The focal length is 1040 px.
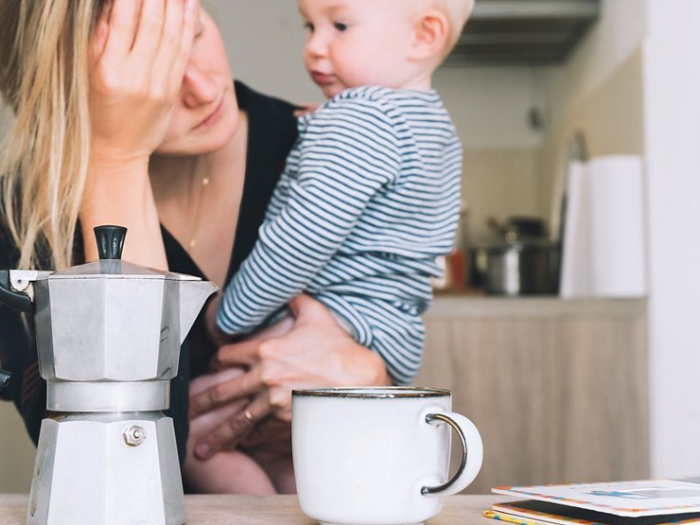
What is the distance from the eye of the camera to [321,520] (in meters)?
0.65

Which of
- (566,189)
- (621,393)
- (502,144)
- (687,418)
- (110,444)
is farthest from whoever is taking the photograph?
(502,144)

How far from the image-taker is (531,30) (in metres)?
2.74

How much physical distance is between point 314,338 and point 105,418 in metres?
0.46

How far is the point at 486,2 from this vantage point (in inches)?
103

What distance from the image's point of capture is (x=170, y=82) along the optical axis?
39.1 inches

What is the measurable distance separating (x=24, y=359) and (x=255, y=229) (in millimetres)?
315

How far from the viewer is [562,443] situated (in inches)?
82.9

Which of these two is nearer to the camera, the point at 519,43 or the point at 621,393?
the point at 621,393

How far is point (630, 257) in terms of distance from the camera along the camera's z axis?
1.91 m

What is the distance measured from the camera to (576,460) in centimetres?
209

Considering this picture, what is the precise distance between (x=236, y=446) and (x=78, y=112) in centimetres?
40

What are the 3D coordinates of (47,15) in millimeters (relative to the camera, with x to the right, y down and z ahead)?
(-291, -238, 978)

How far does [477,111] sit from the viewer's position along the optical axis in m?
3.50

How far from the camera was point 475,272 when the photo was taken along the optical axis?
127 inches

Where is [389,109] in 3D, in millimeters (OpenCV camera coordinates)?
(42, -164, 1114)

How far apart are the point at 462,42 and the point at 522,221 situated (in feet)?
1.77

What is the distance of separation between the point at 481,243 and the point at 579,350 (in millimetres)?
1339

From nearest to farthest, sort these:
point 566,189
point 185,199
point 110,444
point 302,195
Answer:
point 110,444 < point 302,195 < point 185,199 < point 566,189

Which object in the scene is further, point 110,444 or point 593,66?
point 593,66

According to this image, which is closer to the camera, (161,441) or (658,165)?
(161,441)

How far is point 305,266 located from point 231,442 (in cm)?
21

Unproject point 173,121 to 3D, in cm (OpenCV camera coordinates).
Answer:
(-19, -15, 109)
